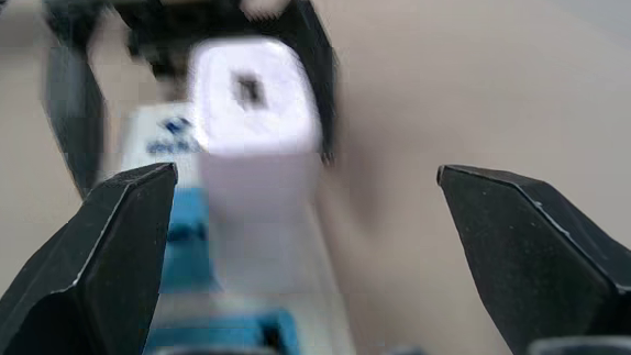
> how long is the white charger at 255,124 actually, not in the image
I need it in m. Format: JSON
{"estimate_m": 0.064}
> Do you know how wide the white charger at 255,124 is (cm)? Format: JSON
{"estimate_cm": 2.6}
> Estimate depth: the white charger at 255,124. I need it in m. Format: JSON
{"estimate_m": 0.093}
